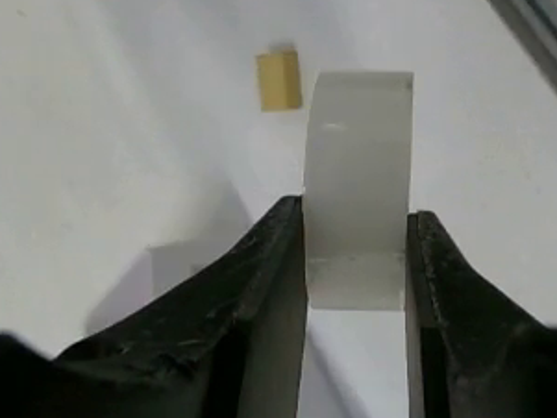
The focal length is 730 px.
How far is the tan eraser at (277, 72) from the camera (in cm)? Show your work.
Physical size ≈ 3.4 cm
Opposite edges: (274, 47), (283, 110)
Size in the image = √((283 - 274)² + (110 - 47)²) = 64 px
Depth = focal length · physical size / size in the image = 730 · 3.4 / 64 = 38.8 cm
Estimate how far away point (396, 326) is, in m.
0.375
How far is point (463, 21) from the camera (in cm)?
33.1
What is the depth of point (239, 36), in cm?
42.5
